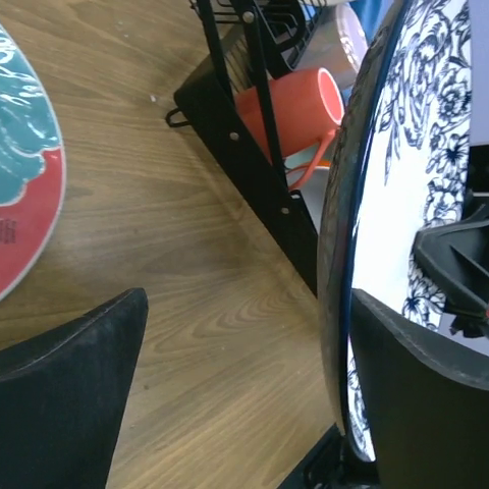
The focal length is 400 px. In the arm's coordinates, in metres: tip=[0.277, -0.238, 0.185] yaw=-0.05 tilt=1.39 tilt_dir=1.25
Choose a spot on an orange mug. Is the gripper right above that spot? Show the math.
Orange mug: pixel (306, 97)
Where the gripper would land: (245, 299)
Gap right in the image ≈ 0.149 m
Gap up in the image ≈ 0.229 m
Image right, in the arm's axes = (cos(yaw), sin(yaw)) = (cos(-0.05), sin(-0.05)) = (0.999, -0.050)
Image up, in the arm's axes = (-sin(yaw), cos(yaw)) = (0.050, 0.999)
Move = gap right · image right + gap up · image up = 0.149 · (0.999, -0.050) + 0.229 · (0.050, 0.999) = (0.160, 0.221) m
Target = tip + move = (0.277, -0.238) + (0.160, 0.221) = (0.437, -0.017) m
Length of the move = √(0.160² + 0.221²) = 0.273 m
Lined up (within 0.02 m)? 0.273 ≥ 0.02, so no
